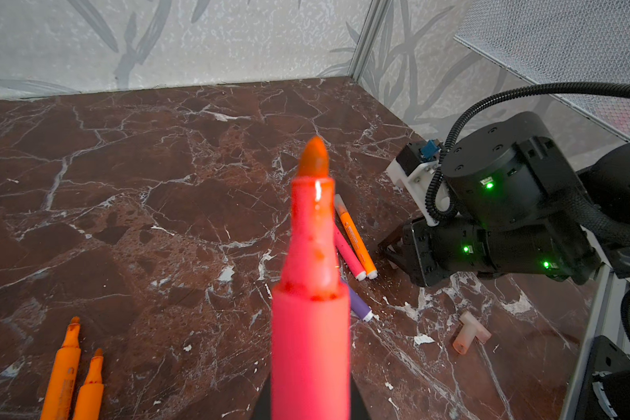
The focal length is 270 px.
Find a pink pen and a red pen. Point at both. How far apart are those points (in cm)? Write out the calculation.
Pink pen: pixel (354, 264), depth ≈ 34.7 cm
Red pen: pixel (311, 304), depth ≈ 4.4 cm
Difference across the image ≈ 7.2 cm
Depth difference = 34.7 - 4.4 = 30.3 cm
Total distance = sqrt(difference across the image^2 + depth difference^2) = sqrt(7.2^2 + 30.3^2) = 31.1 cm
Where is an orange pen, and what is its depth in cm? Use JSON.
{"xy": [54, 417], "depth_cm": 18.9}
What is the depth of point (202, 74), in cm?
54.9
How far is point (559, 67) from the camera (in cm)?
49.3
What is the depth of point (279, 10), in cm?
56.9
